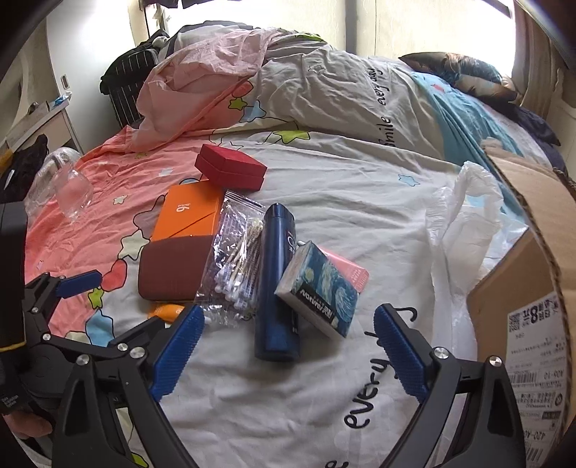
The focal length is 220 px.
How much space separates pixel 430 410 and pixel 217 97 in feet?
1.724

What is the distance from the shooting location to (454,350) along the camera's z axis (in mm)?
134

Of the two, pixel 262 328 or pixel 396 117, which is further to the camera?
pixel 396 117

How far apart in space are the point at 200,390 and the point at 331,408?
0.102m

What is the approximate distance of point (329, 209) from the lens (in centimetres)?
24.9

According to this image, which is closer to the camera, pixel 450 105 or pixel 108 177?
pixel 450 105

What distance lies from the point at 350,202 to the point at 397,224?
0.062 m

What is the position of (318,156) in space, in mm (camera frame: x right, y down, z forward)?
(47, -140, 324)

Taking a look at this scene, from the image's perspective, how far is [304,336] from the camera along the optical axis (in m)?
0.165

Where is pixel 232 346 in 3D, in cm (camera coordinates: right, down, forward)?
(-4.5, 8.1, 16.3)

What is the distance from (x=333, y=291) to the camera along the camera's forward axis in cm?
15.2

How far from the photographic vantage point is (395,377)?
0.137 m

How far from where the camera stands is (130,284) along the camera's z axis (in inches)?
7.95

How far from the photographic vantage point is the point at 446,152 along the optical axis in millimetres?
316

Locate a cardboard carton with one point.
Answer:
[533,288]

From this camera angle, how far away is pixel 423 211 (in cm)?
24.1

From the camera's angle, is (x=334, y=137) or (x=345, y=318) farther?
(x=334, y=137)

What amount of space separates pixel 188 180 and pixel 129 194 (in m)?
0.120
